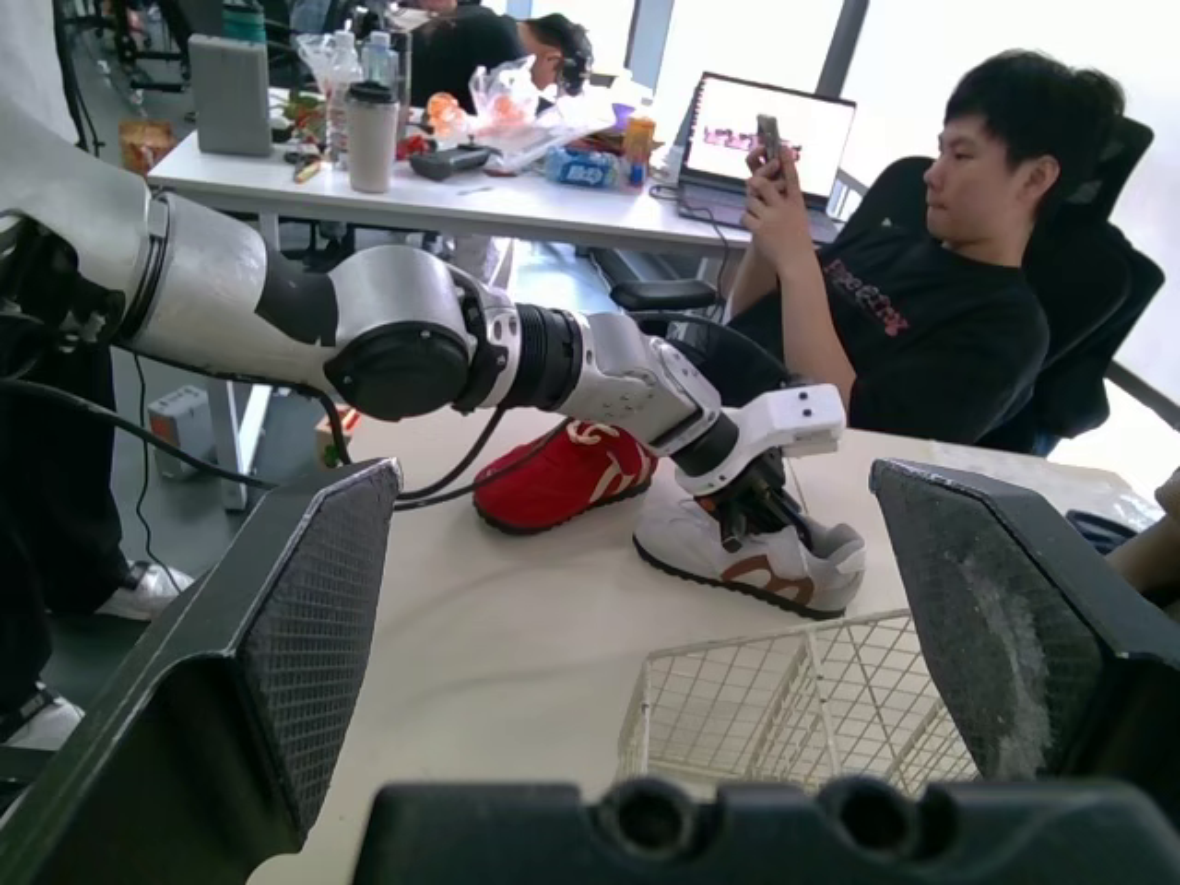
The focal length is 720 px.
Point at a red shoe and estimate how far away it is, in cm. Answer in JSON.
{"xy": [592, 465], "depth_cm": 53.8}
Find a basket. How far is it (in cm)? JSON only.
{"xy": [784, 732], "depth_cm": 35.5}
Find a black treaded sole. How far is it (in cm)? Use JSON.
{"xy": [777, 600], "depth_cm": 50.2}
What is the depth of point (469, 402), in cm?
37.9
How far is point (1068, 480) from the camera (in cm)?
72.7
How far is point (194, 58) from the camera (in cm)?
111.7
